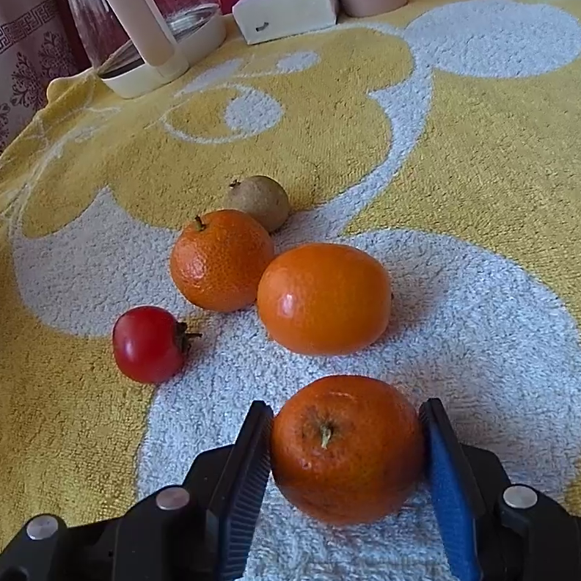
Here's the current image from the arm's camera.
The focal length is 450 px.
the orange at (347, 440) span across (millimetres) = 35
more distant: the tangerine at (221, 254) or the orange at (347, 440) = tangerine
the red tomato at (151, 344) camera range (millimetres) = 150
